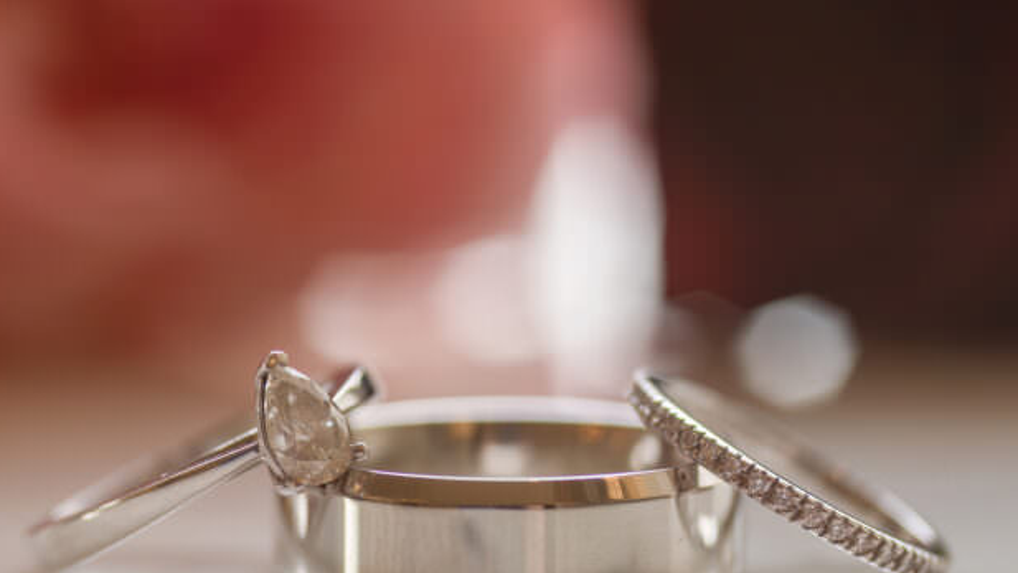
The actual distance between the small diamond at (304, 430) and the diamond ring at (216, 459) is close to 4 mm.
